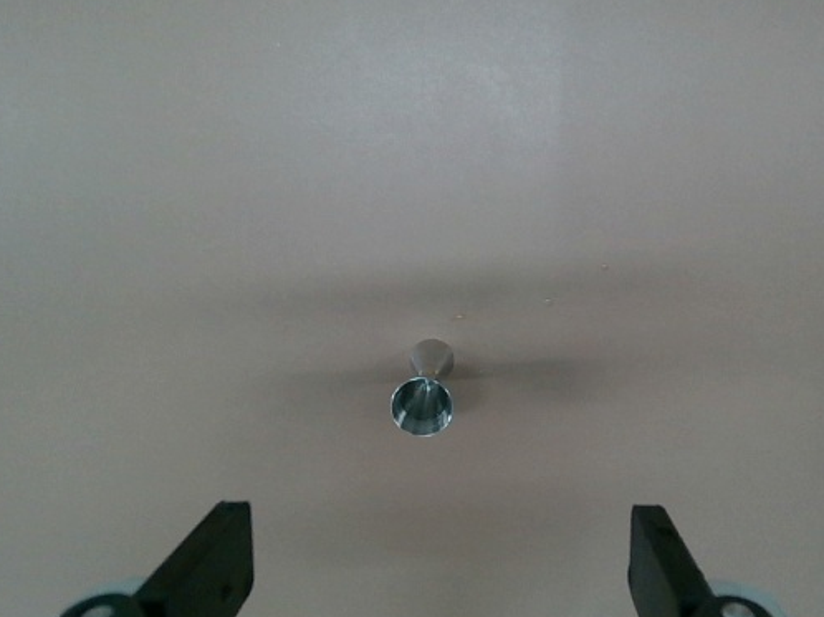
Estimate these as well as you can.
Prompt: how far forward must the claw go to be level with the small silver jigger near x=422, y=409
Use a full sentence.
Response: In the gripper's forward direction, the gap from the tips to the small silver jigger near x=422, y=409 measures 340 mm.

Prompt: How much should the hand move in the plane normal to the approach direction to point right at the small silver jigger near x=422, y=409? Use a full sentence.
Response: The alignment correction needed for the small silver jigger near x=422, y=409 in the gripper frame is 40 mm left and 77 mm down.

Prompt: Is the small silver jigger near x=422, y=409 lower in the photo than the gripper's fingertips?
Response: No.

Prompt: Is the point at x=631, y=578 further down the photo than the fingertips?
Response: Yes.

